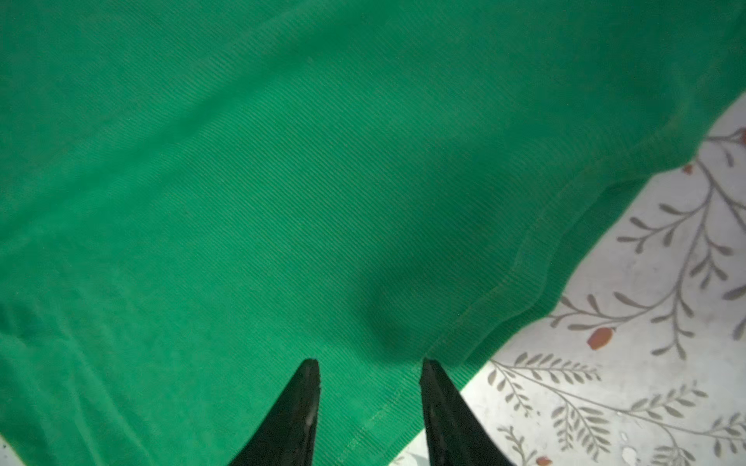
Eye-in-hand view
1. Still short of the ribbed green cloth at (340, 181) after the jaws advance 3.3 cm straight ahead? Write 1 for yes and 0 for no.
1
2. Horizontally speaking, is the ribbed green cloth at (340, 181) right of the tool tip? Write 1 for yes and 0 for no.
0
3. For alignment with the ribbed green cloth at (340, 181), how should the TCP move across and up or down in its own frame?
left: 1.2 cm; up: 5.2 cm
